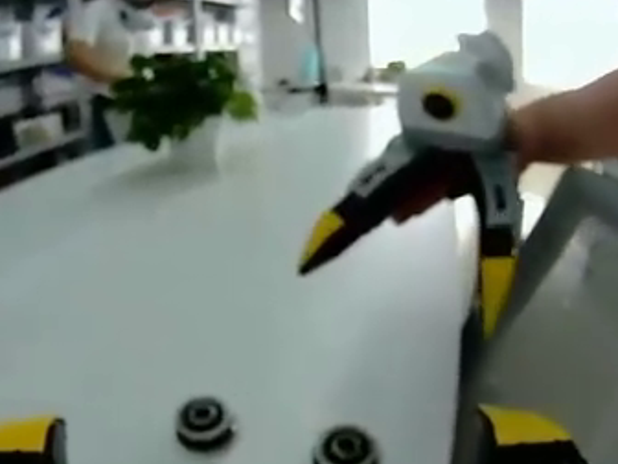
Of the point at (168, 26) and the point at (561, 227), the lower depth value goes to the point at (561, 227).
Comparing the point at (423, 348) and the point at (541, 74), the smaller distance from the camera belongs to the point at (423, 348).
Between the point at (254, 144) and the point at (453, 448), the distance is 102.2 centimeters.
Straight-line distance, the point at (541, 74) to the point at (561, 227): 526.4 centimeters.
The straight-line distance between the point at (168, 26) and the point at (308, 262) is 360.9 centimeters.
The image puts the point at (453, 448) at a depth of 25.2 centimeters.
